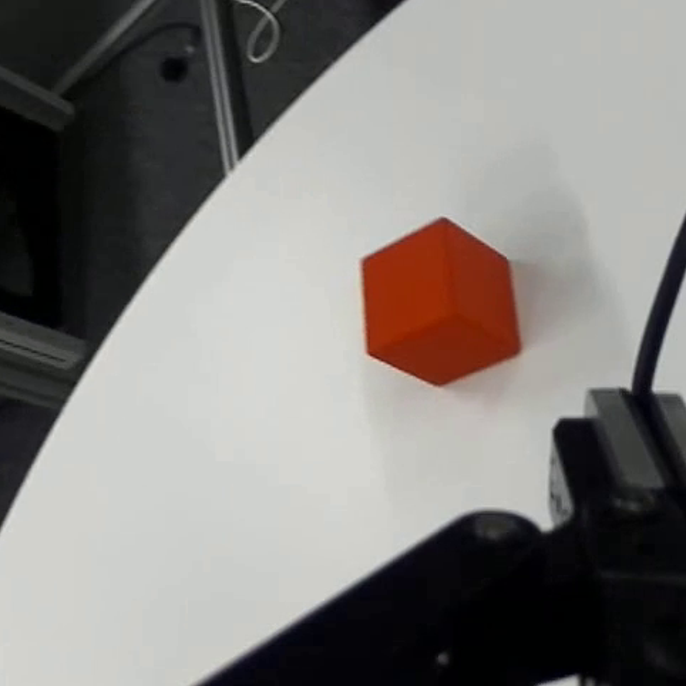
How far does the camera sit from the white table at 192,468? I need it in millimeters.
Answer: Roughly 620 millimeters
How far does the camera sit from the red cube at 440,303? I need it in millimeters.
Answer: Roughly 446 millimeters
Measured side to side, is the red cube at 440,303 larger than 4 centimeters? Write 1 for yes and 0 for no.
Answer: 1
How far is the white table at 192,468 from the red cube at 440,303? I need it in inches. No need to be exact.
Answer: Roughly 10 inches
